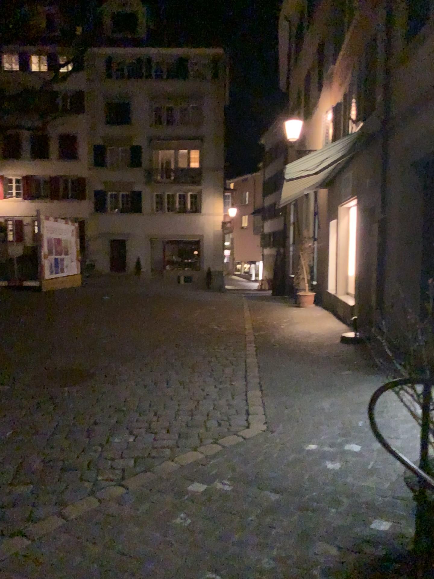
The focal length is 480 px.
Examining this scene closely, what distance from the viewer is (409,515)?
2.47 meters

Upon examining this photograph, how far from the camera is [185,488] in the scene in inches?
112

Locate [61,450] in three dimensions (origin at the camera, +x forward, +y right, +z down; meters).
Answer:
(3.44, -1.12, 1.20)

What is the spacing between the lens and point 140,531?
2.44 meters

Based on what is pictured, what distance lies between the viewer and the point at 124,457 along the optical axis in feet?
10.8

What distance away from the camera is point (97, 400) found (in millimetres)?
4434

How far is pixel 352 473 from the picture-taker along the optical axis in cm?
297

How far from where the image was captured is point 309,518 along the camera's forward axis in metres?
2.52

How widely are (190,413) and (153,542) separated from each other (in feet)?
5.81

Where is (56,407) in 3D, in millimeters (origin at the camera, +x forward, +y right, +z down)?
(4273, -1428, 1108)

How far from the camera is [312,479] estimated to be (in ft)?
9.56

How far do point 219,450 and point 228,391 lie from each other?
4.38 ft

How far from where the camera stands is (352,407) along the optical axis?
4133 mm

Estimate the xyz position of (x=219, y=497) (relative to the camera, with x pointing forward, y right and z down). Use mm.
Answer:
(2748, 18, 1233)
